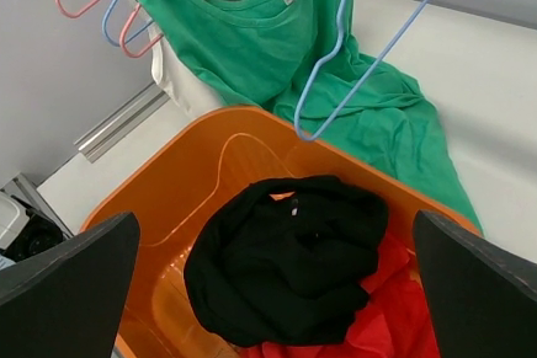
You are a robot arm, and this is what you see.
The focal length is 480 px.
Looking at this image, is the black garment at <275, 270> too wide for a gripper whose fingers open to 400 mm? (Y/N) N.
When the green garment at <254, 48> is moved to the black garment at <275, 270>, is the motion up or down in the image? down
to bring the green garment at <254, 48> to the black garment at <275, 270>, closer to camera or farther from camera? closer
